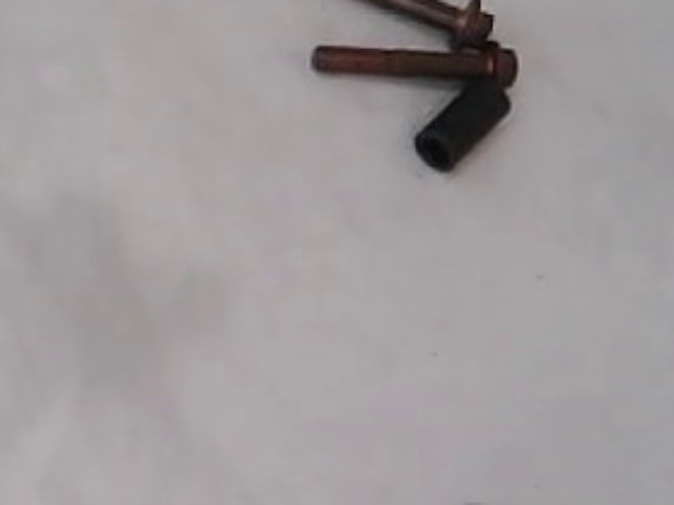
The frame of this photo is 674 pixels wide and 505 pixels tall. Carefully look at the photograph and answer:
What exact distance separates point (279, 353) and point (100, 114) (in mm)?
99

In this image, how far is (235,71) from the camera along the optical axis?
0.414 m

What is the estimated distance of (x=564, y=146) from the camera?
1.473 feet

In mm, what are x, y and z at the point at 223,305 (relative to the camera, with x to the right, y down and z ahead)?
(-37, 17, 386)

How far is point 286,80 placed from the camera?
41.9 cm

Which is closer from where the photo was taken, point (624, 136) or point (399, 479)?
point (399, 479)

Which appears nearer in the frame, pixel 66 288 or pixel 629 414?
pixel 66 288

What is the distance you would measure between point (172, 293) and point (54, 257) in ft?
0.131

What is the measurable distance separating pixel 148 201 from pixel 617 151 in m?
0.178

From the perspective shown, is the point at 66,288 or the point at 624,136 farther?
the point at 624,136

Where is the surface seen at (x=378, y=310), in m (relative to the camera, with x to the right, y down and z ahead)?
(0.014, 0.020, 0.404)

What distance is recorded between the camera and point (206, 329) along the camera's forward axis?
38.2 centimetres

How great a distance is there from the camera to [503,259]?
16.78 inches

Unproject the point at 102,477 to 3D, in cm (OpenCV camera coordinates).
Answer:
(-7.1, 6.9, 35.7)

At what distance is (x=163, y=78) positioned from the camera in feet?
1.324

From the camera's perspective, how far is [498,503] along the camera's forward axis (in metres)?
0.398

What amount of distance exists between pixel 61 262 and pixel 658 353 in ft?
0.690

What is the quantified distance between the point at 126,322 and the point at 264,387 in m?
0.049

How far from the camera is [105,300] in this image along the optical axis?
0.373m

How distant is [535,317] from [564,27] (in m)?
0.116

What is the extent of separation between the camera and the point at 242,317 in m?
0.387
